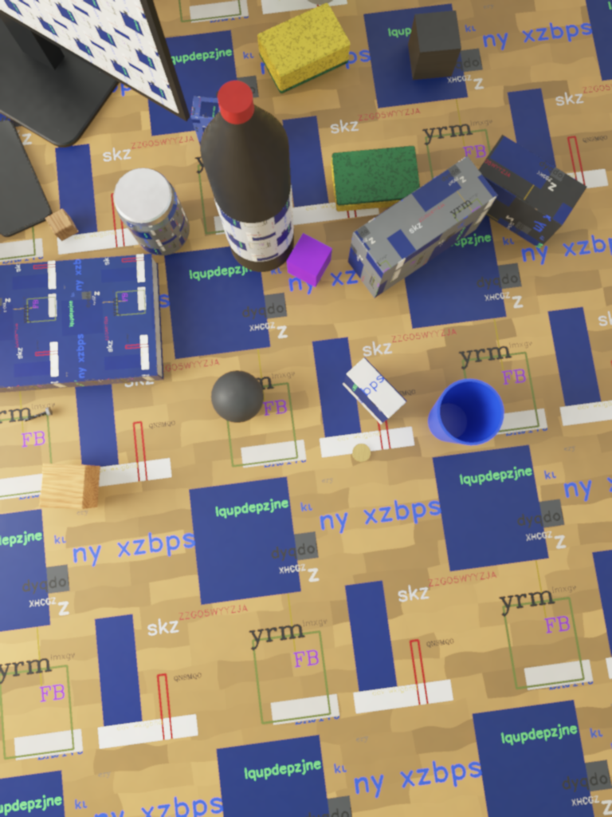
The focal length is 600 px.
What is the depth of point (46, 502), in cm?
73.0
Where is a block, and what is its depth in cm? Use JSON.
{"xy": [69, 486], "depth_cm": 73.3}
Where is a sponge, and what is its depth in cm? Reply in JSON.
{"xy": [304, 48], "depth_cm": 81.8}
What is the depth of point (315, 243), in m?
0.780
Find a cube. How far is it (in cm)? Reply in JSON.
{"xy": [309, 260], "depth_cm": 77.7}
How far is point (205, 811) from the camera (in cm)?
73.7
